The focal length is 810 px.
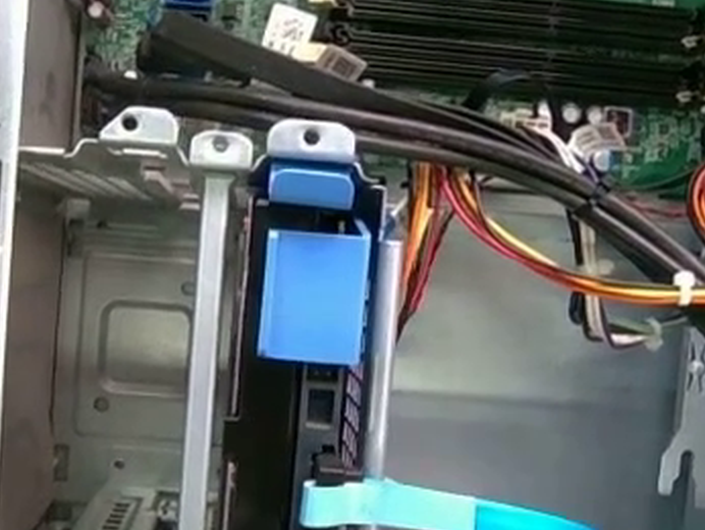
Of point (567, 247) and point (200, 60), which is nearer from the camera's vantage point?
point (200, 60)

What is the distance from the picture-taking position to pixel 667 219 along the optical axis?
0.308m

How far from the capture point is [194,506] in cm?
16.2

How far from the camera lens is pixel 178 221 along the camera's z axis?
1.009 ft

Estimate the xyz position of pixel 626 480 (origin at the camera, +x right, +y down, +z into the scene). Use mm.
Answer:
(111, 88, 337)

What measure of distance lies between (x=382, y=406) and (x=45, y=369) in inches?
6.31

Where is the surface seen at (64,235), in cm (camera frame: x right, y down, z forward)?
(-11.1, -1.1, 30.2)

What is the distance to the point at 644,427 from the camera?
339 mm

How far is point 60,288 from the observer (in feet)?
0.986

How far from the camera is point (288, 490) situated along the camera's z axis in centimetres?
16.7

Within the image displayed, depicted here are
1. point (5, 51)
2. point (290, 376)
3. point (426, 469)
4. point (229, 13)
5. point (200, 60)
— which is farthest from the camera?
point (426, 469)

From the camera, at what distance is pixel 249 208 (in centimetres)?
17.0

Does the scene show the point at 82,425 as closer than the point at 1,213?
No

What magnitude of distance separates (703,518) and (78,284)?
0.253m

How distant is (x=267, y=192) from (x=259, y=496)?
0.207 feet

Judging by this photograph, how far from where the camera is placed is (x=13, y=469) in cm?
23.1

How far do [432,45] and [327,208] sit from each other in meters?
0.157
